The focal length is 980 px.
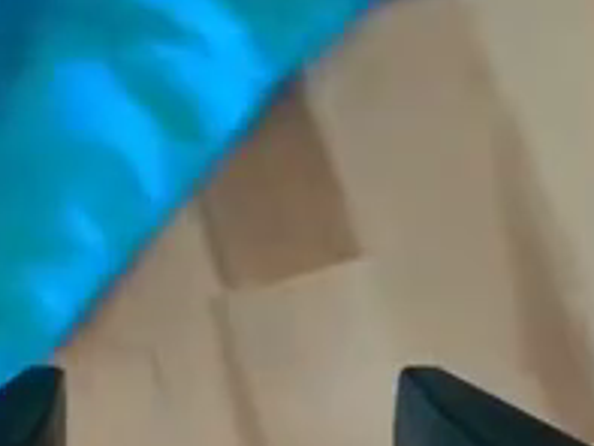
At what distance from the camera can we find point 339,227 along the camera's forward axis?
0.268m

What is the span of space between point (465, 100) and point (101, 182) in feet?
0.348

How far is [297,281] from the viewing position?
26.3cm

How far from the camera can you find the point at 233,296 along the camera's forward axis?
0.864 ft

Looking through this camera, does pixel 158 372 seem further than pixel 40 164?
No

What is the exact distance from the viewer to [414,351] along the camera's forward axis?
0.250 m

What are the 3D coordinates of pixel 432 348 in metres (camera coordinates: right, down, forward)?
(0.033, 0.031, 0.250)

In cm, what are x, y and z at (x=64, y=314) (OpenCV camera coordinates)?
(-6.5, 2.6, 26.8)

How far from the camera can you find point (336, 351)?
9.95 inches

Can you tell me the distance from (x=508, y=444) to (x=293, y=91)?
8.32 inches

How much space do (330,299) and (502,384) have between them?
47 millimetres

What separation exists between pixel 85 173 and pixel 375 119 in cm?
8.5

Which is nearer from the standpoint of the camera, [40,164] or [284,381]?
[284,381]

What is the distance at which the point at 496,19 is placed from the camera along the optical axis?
290 mm

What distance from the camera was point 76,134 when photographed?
0.292m

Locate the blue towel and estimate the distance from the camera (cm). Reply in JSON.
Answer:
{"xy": [88, 28], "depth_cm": 30.5}

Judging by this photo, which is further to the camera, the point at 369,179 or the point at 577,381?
the point at 369,179

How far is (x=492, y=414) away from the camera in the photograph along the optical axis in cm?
9.5
